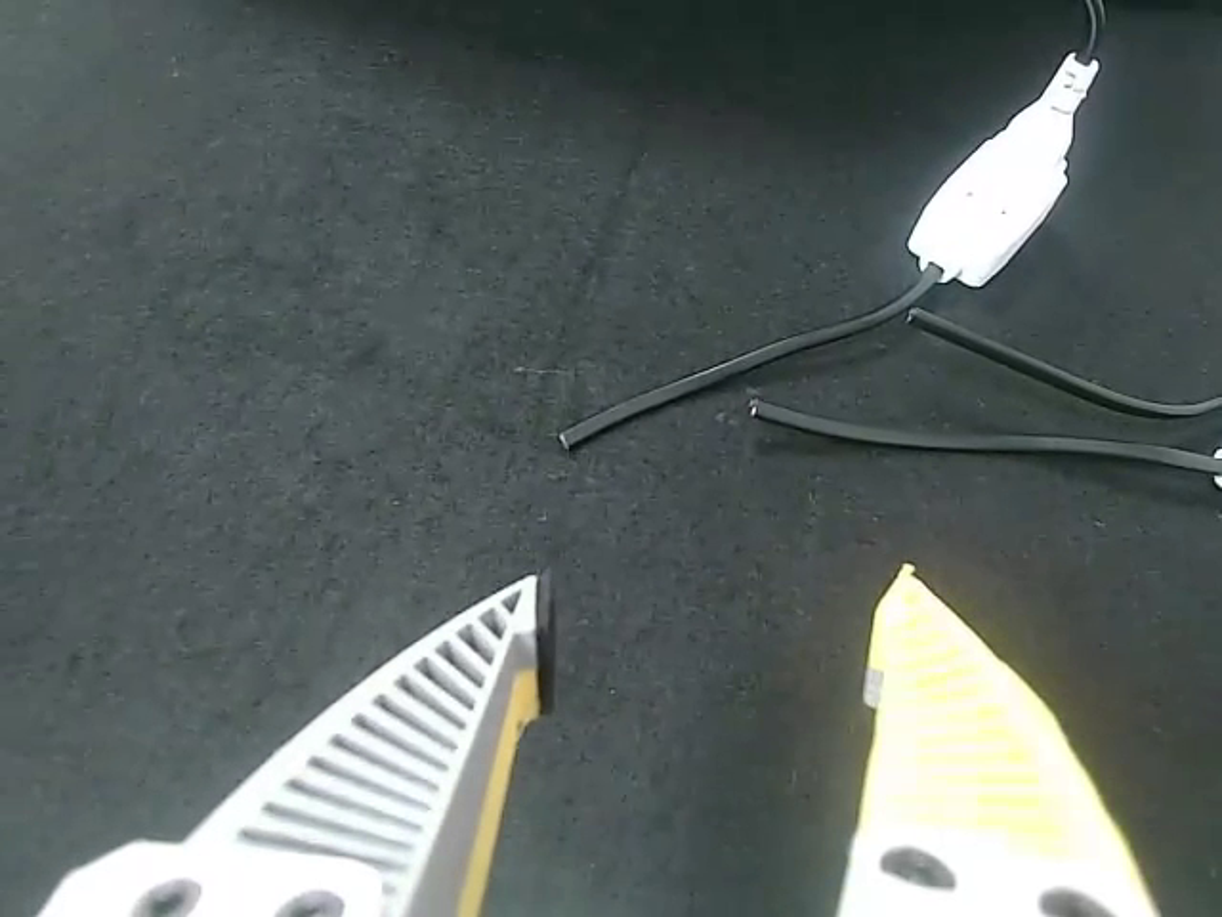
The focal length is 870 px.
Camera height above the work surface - 20.6 centimeters
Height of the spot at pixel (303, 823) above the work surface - 11.3 centimeters
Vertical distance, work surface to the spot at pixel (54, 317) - 0.0 centimeters
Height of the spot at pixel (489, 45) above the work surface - 0.0 centimeters
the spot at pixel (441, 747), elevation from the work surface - 10.5 centimeters
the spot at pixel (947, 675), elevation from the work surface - 10.3 centimeters
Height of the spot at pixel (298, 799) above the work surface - 11.1 centimeters
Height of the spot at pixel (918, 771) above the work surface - 11.3 centimeters
